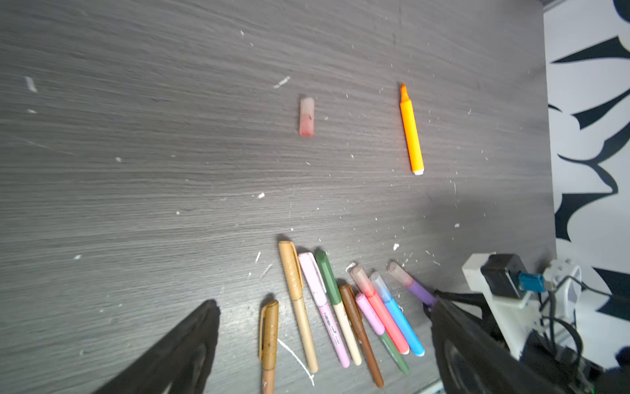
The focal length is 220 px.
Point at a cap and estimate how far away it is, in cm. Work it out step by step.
Pixel: (306, 117)
Endpoints: (306, 96), (306, 136)
Size in the image = 136 - 96 = 40 px
Real size: about 4.1 cm
Depth = focal length * real size / size in the image = 220 * 4.1 / 40 = 22.5 cm
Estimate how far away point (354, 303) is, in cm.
25.8
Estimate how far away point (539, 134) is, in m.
0.519
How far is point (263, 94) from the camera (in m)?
0.231
